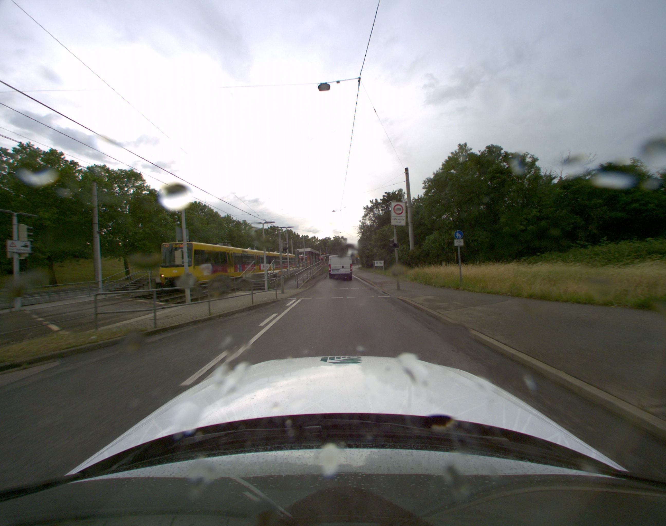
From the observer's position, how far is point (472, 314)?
6.08 meters

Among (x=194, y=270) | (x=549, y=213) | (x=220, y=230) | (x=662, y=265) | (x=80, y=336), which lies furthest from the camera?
(x=220, y=230)

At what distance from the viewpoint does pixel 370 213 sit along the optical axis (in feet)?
141

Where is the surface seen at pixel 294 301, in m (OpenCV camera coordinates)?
(-1.73, 1.58, 9.94)

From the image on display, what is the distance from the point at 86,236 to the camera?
114 feet

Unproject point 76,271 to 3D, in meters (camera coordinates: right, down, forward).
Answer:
(-47.64, 1.80, 45.53)

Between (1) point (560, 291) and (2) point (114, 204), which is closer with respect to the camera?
(1) point (560, 291)

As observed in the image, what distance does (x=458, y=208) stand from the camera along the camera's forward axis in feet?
85.9

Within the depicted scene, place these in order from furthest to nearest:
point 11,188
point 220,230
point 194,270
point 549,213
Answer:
point 220,230 → point 11,188 → point 549,213 → point 194,270

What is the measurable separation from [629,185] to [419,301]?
876 inches

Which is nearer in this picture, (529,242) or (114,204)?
(529,242)

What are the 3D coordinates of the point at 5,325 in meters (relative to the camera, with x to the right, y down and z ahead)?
(-9.88, 1.89, 7.41)

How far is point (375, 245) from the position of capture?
35.4 meters

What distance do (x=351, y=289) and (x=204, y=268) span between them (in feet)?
39.4

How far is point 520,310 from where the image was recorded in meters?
6.29

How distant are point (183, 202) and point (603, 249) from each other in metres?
22.6

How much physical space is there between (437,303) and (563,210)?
764 inches

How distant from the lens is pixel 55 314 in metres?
9.12

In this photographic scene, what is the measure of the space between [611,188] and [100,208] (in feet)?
177

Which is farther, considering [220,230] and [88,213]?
[220,230]

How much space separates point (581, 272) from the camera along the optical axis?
32.4 ft

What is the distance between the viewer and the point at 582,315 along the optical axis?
18.3ft

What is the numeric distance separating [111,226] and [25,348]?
3802cm
